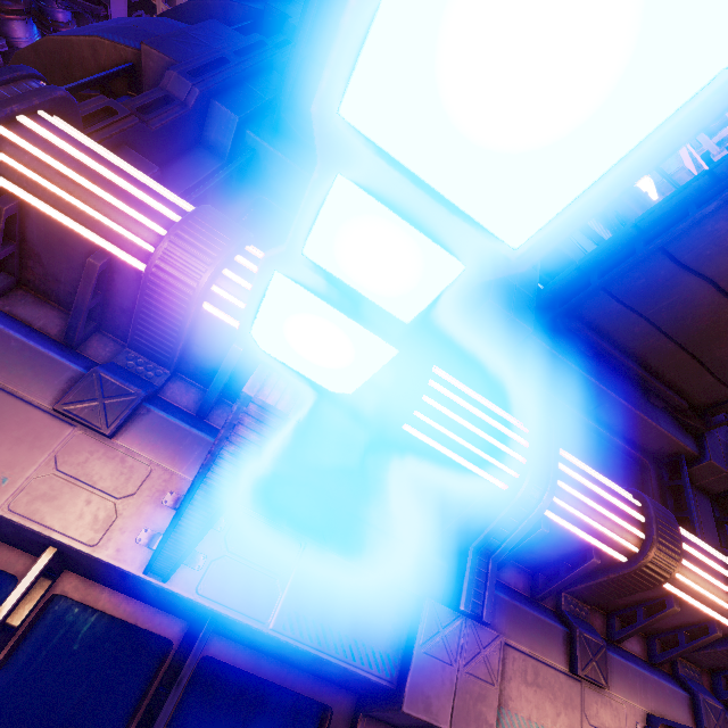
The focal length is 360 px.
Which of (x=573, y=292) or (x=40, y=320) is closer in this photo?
(x=40, y=320)

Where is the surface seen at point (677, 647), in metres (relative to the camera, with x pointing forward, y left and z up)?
(4.03, -3.47, -3.14)

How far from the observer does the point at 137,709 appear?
8.46 feet

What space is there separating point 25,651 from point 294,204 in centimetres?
527

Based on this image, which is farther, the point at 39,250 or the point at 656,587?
the point at 656,587

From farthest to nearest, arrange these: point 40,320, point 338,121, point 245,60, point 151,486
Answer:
point 245,60
point 40,320
point 151,486
point 338,121

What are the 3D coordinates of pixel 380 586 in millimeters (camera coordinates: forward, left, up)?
(3068, -139, -1875)

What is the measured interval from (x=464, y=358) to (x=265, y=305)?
16.6 feet

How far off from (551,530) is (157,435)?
3.65 meters

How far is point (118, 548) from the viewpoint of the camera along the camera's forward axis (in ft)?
7.95

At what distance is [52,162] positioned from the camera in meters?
2.48

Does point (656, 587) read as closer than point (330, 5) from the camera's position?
Yes

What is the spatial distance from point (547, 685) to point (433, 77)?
185 inches

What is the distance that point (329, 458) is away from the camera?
339cm

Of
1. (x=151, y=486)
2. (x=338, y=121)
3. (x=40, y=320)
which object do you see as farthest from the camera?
(x=40, y=320)

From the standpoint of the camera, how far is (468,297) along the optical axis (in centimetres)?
556

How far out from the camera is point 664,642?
432 cm

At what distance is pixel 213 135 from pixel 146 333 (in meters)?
3.38

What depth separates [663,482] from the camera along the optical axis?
21.1 ft

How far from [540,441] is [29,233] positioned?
14.7 ft

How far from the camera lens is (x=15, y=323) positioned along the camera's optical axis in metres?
2.79

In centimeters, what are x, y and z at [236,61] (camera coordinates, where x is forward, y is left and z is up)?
(481, 169, 399)

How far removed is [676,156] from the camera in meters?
8.88
